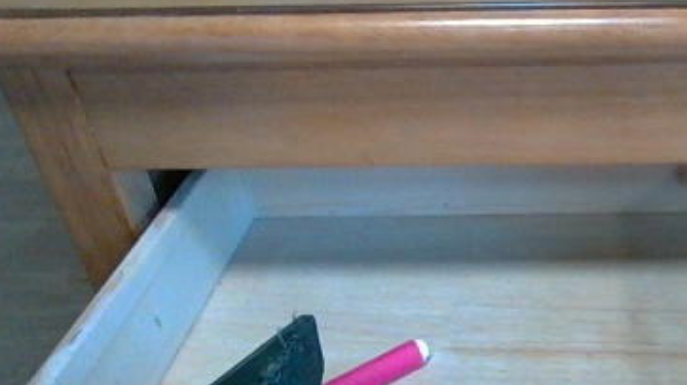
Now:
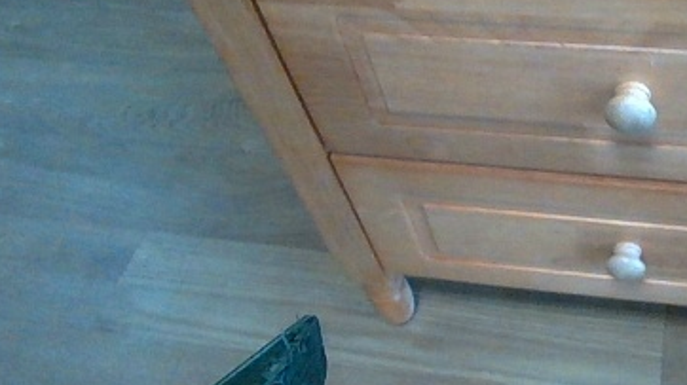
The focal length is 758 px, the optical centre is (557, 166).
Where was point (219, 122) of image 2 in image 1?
hidden
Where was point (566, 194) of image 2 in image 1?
hidden
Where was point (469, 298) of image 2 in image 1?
out of view
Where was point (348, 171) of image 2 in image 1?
hidden
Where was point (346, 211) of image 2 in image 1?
out of view
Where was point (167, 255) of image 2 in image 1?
out of view
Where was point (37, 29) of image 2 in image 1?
out of view
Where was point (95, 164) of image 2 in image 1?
out of view
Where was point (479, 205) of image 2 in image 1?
out of view
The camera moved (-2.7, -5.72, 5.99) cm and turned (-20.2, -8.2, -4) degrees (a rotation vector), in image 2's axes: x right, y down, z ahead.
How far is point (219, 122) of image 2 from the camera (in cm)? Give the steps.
Same point in image 1: hidden, so can't triangulate
Depth by eye: about 82.9 cm
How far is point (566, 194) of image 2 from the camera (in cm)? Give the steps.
Same point in image 1: hidden, so can't triangulate
Depth by eye: about 45.3 cm
